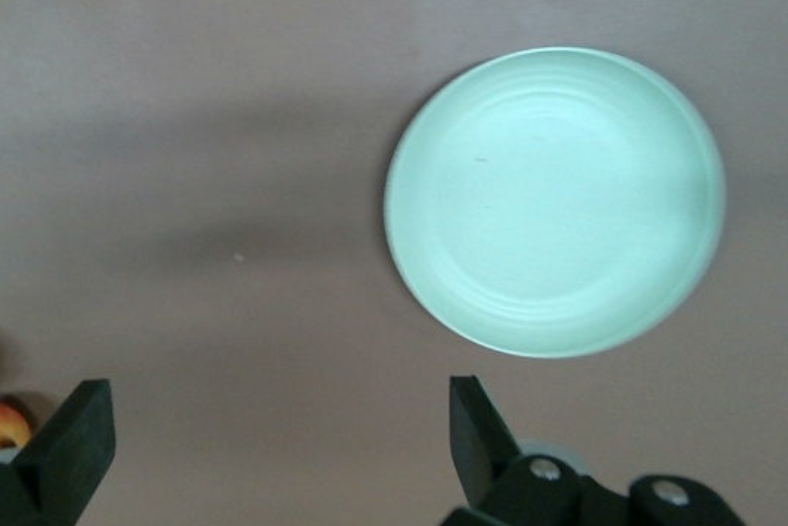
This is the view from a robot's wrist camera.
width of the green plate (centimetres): 24
